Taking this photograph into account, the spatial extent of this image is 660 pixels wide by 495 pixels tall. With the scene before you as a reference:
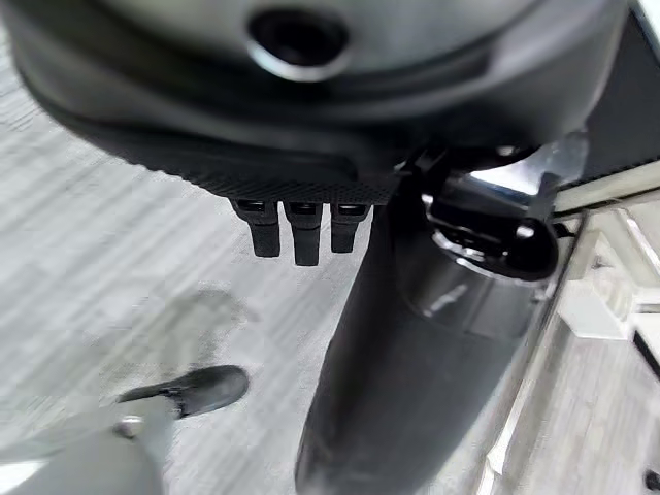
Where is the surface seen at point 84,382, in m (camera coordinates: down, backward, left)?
(0.199, -0.506, 0.423)

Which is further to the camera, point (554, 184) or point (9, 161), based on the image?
point (9, 161)

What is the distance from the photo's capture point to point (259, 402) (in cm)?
61.1

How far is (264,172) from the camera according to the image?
6.9 cm

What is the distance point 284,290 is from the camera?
65.8 cm

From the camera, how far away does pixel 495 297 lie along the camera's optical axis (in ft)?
0.23

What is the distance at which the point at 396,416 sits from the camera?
3.32 inches

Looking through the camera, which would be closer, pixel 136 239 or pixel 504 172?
pixel 504 172

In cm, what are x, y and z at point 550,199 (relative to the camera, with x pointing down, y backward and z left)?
(-1.4, -7.1, -4.7)

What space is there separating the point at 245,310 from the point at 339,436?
0.57 m

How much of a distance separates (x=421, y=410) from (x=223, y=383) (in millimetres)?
575

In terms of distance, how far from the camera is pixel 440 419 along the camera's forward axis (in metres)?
0.08

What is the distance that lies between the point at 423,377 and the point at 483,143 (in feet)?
0.18

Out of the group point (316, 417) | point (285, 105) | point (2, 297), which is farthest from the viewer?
point (2, 297)

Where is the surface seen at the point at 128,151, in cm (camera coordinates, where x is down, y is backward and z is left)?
(-2.1, -6.1, 4.2)

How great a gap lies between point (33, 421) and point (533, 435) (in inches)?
45.83

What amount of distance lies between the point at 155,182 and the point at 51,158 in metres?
0.16

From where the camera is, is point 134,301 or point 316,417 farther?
point 134,301

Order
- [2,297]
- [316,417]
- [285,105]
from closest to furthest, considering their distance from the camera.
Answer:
[285,105] → [316,417] → [2,297]

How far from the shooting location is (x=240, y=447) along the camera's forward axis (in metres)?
0.59

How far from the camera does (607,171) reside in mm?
810

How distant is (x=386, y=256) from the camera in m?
0.08

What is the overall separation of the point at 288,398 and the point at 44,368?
403 mm
